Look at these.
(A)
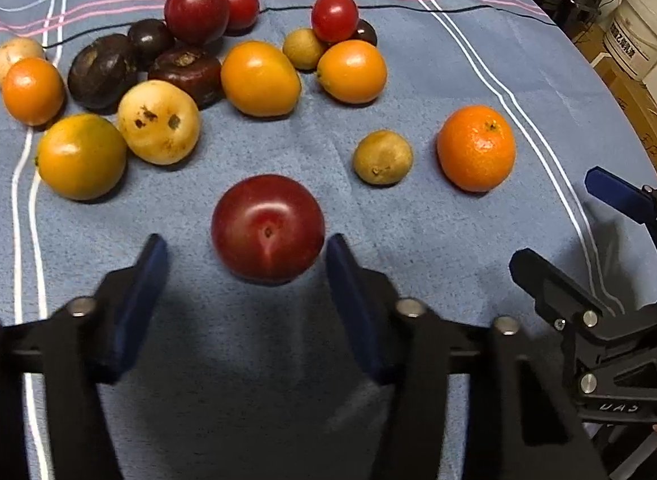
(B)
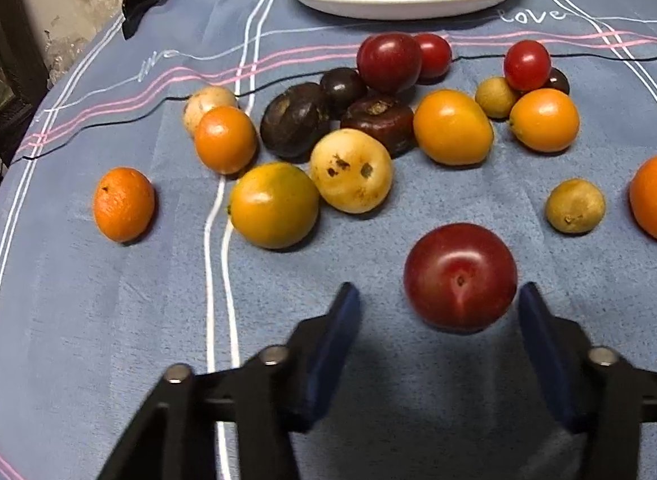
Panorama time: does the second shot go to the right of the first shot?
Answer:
no
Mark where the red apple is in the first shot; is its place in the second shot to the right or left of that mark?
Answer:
right
